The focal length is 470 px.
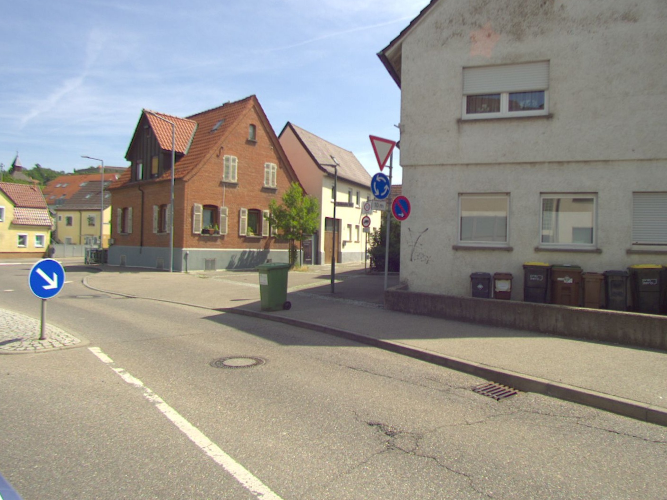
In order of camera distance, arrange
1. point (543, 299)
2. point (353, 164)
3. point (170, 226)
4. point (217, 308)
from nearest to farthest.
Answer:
point (543, 299) → point (217, 308) → point (170, 226) → point (353, 164)

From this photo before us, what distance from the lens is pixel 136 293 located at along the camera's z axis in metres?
16.5

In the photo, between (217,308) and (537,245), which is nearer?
(537,245)

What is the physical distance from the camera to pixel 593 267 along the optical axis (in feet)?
33.7

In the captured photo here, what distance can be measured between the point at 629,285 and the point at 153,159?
80.5ft

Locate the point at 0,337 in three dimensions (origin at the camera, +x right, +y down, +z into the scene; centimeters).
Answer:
(-538, 137, 795)

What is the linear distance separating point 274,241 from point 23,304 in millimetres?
14899

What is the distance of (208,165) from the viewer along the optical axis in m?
25.2

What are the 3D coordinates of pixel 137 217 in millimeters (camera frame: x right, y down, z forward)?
(-11439, -1833, 28107)

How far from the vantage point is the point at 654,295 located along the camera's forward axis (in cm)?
929

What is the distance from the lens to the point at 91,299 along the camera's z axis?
15.2 m

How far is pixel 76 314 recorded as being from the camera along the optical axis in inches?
455

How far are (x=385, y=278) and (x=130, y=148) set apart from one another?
683 inches

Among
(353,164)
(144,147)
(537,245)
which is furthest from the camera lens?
(353,164)

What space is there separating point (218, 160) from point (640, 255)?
20.9m

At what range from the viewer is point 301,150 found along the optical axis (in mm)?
32345

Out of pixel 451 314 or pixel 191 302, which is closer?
pixel 451 314

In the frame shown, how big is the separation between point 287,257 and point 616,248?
2101 centimetres

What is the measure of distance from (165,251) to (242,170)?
595 cm

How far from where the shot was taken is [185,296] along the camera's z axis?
15.6m

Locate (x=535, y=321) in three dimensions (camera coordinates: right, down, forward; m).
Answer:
(3.38, 1.17, 7.77)

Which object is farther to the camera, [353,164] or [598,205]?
[353,164]

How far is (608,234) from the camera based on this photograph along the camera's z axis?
10167mm
